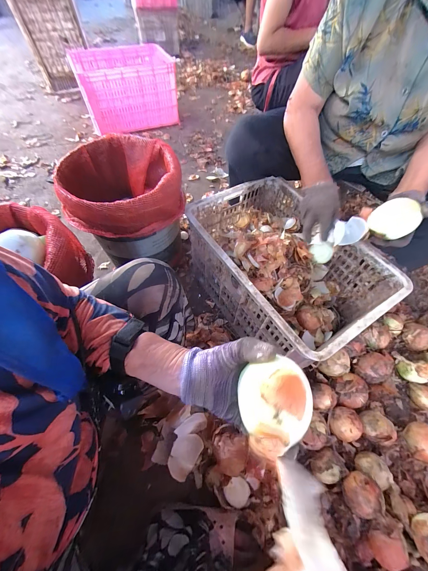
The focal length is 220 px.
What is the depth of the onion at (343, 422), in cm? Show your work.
Edges: (346, 407), (346, 442)
True size ≈ 9.2 cm
Size in the image = 442 - 407 = 35 px
Distance from the camera = focal length × true size / size in the image = 220 × 9.2 / 35 = 57.8 cm
